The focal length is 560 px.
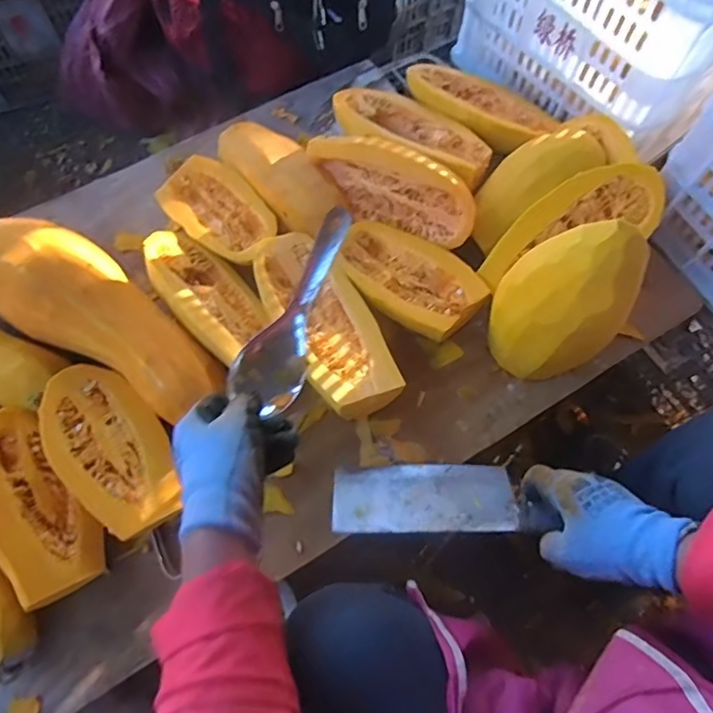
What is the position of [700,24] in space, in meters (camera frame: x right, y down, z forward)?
(0.358, -0.346, 0.586)

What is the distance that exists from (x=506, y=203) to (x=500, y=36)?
0.921 feet

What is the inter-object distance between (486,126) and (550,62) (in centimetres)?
11.6

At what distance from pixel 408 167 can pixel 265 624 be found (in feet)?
1.69

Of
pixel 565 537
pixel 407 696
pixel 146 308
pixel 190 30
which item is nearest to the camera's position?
pixel 407 696

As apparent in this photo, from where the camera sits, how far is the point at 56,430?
0.58 meters

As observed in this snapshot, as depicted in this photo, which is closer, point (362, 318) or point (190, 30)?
point (362, 318)

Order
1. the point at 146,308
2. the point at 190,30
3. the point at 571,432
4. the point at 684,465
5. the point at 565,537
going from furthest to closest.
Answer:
the point at 571,432, the point at 190,30, the point at 146,308, the point at 684,465, the point at 565,537

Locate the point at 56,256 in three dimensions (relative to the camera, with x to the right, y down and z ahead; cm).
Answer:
(-32.7, -10.9, 60.0)

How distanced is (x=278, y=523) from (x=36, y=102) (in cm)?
114.4

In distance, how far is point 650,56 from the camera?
2.100 ft

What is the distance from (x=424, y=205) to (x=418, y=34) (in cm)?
73.2

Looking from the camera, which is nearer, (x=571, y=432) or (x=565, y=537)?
(x=565, y=537)

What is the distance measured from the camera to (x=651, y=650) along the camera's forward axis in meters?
0.42

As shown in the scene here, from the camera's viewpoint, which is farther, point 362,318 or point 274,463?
point 362,318

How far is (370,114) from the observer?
772 mm

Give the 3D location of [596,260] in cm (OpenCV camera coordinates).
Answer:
(21.1, -8.5, 49.4)

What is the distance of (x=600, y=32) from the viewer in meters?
0.67

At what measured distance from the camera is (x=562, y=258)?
0.52 meters

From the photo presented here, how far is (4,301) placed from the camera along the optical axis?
0.60 metres

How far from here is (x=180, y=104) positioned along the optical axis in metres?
1.05

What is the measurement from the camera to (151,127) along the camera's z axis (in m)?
1.07

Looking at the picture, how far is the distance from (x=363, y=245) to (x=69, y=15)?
2.821 ft
